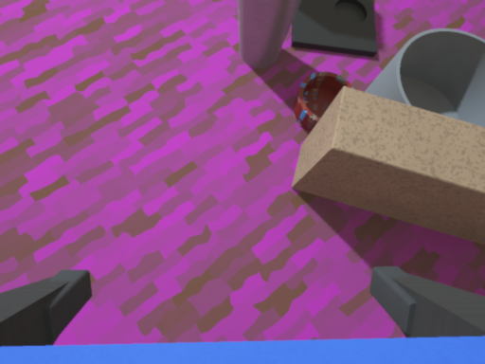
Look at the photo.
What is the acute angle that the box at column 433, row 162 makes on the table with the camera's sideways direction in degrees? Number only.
16
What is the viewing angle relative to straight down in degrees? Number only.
17
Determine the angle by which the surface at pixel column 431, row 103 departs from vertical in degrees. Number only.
90
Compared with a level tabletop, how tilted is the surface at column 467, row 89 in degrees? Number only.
90
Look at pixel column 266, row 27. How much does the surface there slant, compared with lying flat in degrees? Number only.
84
